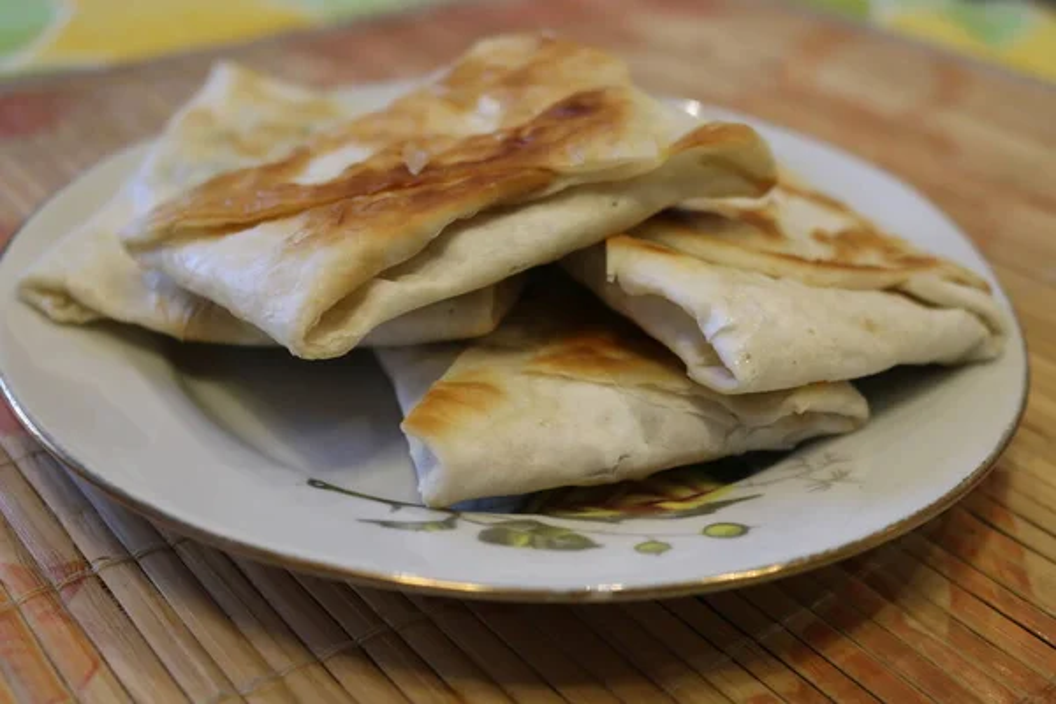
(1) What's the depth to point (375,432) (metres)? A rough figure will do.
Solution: About 0.35 metres.
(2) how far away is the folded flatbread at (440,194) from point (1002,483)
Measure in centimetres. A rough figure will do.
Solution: ~14 centimetres
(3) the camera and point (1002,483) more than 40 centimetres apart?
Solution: No.
